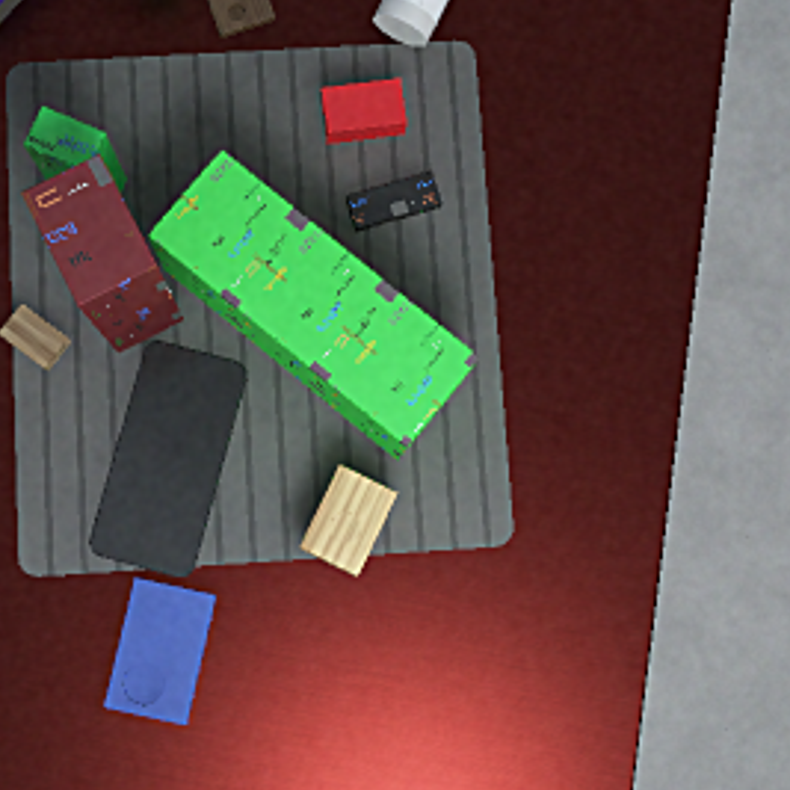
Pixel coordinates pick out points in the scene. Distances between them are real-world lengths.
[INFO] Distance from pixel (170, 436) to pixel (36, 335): 11.7 centimeters
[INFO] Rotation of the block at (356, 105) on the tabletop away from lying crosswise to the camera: 8°
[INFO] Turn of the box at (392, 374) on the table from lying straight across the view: 39°
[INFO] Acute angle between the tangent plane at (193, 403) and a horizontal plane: 0°
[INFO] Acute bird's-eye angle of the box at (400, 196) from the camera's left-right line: 17°
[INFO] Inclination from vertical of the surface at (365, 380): 90°
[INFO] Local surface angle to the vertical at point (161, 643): 90°
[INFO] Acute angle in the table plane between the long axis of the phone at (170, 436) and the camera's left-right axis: 76°
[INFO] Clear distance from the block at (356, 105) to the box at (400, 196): 3.5 centimeters
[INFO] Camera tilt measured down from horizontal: 83°
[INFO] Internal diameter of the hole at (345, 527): 2.1 centimeters
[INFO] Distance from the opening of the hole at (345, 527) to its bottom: 0.3 centimeters
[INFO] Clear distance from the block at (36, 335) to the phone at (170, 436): 5.2 centimeters
